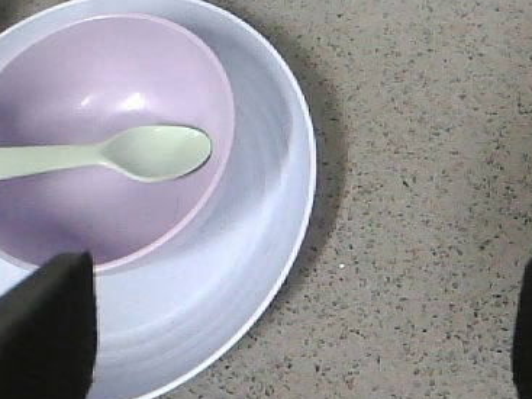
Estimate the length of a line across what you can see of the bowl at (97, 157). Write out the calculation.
Physical size ≈ 12.9 cm
Opposite edges: (97, 18), (97, 270)
Size in pixels = 270 - 18 = 252 px
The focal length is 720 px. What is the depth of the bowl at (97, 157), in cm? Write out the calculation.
Depth = focal length × physical size / size in pixels = 720 × 12.9 / 252 = 36.9 cm
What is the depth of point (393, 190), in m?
0.368
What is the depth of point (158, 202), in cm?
37.3
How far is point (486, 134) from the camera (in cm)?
37.5
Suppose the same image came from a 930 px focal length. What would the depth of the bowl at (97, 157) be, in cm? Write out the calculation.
Depth = focal length × physical size / size in pixels = 930 × 12.9 / 252 = 47.6 cm
